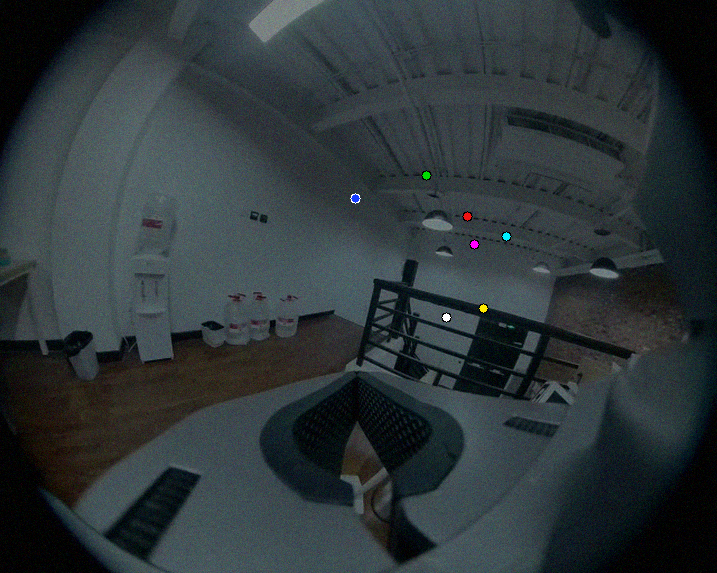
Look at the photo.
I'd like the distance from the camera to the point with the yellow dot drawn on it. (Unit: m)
approximately 1.04 metres
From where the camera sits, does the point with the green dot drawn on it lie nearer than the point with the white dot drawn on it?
yes
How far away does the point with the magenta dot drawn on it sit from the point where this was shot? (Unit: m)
approximately 4.47 metres
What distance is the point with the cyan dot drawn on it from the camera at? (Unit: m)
approximately 3.16 metres
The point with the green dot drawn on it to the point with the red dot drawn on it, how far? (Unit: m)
approximately 1.80 metres
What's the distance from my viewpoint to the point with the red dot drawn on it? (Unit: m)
approximately 3.57 metres
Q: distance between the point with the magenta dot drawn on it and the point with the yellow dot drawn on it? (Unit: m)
approximately 4.53 metres
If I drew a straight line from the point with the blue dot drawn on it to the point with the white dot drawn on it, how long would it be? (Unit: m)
approximately 4.27 metres
